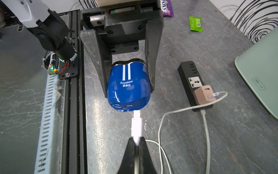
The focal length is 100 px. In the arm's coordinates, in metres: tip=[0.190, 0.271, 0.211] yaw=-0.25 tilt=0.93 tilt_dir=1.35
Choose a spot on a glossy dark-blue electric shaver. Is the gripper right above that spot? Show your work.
Glossy dark-blue electric shaver: at (128, 84)
Where the gripper would land: (138, 140)
Error right in the image ≈ -0.010 m
Error up in the image ≈ 0.054 m
Image right, in the arm's axes = (cos(yaw), sin(yaw)) = (cos(-0.25), sin(-0.25)) = (0.969, -0.247)
Image up, in the arm's axes = (-sin(yaw), cos(yaw)) = (0.247, 0.969)
Move = error right * image right + error up * image up = -0.010 * (0.969, -0.247) + 0.054 * (0.247, 0.969) = (0.004, 0.055) m
Goal = tip + move = (0.190, 0.271) + (0.004, 0.055) = (0.194, 0.326) m
Length of the move = sqrt(0.004^2 + 0.055^2) = 0.055 m
Lined up (within 0.02 m)? 0.055 >= 0.02, so no
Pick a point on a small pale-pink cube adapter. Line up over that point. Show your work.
Small pale-pink cube adapter: at (202, 93)
Where the gripper would land: (138, 140)
Error right in the image ≈ 0.166 m
Error up in the image ≈ 0.102 m
Image right, in the arm's axes = (cos(yaw), sin(yaw)) = (cos(-0.25), sin(-0.25)) = (0.969, -0.247)
Image up, in the arm's axes = (-sin(yaw), cos(yaw)) = (0.247, 0.969)
Move = error right * image right + error up * image up = 0.166 * (0.969, -0.247) + 0.102 * (0.247, 0.969) = (0.186, 0.058) m
Goal = tip + move = (0.190, 0.271) + (0.186, 0.058) = (0.376, 0.329) m
Length of the move = sqrt(0.186^2 + 0.058^2) = 0.195 m
Lined up already (within 0.02 m)? 0.195 >= 0.02, so no
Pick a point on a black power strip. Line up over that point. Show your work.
Black power strip: at (191, 81)
Where the gripper would land: (138, 140)
Error right in the image ≈ 0.169 m
Error up in the image ≈ 0.159 m
Image right, in the arm's axes = (cos(yaw), sin(yaw)) = (cos(-0.25), sin(-0.25)) = (0.969, -0.247)
Image up, in the arm's axes = (-sin(yaw), cos(yaw)) = (0.247, 0.969)
Move = error right * image right + error up * image up = 0.169 * (0.969, -0.247) + 0.159 * (0.247, 0.969) = (0.203, 0.112) m
Goal = tip + move = (0.190, 0.271) + (0.203, 0.112) = (0.393, 0.383) m
Length of the move = sqrt(0.203^2 + 0.112^2) = 0.232 m
Lined up already (within 0.02 m)? 0.232 >= 0.02, so no
